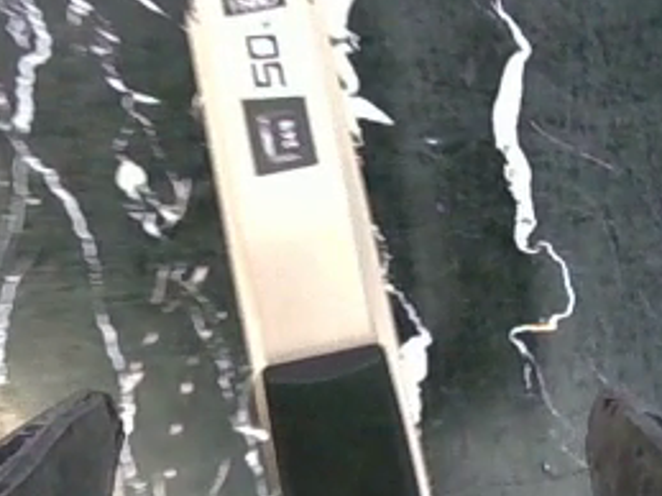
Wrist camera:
- Which one is more in the foreground, the surface at <310, 8> or the surface at <520, 172>?
- The surface at <310, 8>.
- how far is the surface at <578, 111> from the surface at <310, 8> in real life
No need to be exact.
- About 0.08 meters.
- Quick one: depth of the surface at <21, 279>? No need to be exact.
- About 0.25 meters.
- What's the spatial distance between the surface at <384, 88> and the surface at <21, 279>? No need to be exact.
- About 0.10 meters.
- The surface at <116, 34>: more than 0.47 meters from the lens or not? Return a boolean.
- False
